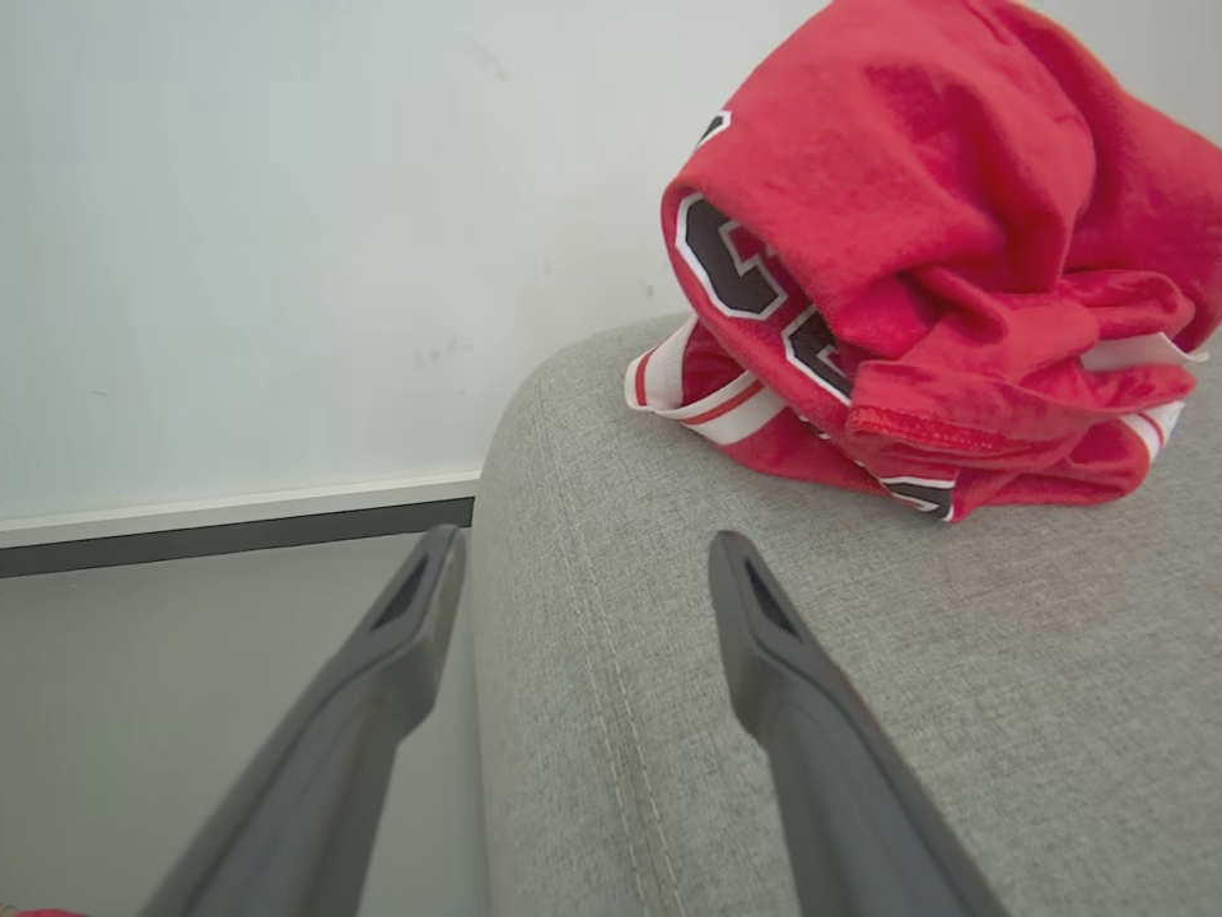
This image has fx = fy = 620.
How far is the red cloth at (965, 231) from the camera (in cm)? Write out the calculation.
Physical size ~ 13.8 cm
Opposite edges: (819, 480), (1077, 43)
Size in the image = sqrt((1077 - 819)**2 + (480 - 43)**2) = 507 px
Depth = focal length * physical size / size in the image = 620 * 13.8 / 507 = 16.9 cm
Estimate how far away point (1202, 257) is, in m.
0.16
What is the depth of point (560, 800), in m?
0.16
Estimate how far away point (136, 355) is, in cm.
50.1
